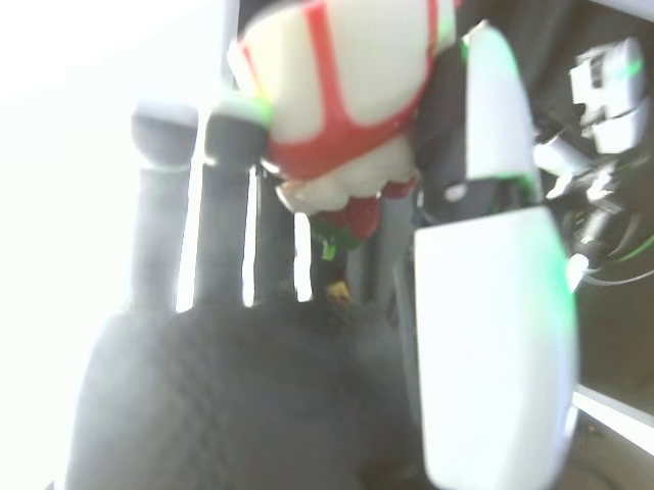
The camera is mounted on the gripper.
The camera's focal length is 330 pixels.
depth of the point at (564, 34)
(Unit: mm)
Looks like 573 mm.
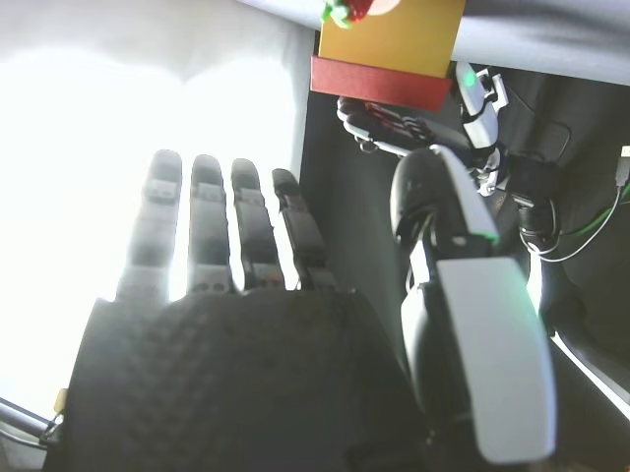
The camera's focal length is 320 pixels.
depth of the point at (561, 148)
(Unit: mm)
Looks like 715 mm.
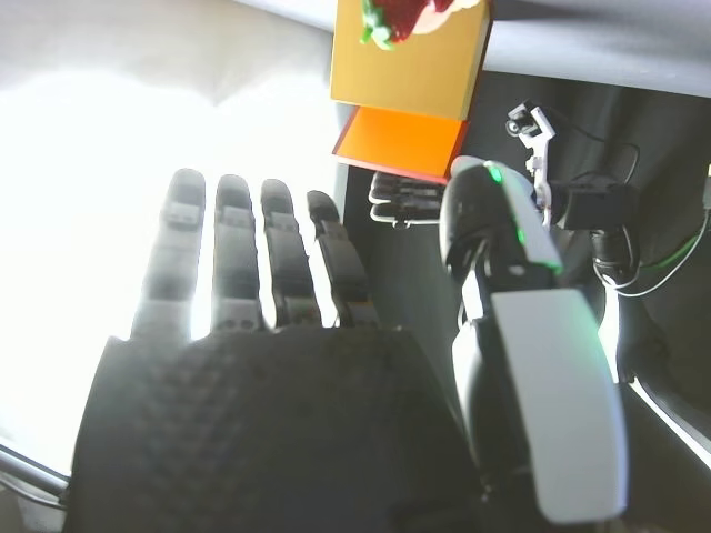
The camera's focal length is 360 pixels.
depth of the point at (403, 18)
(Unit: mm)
Looks like 133 mm.
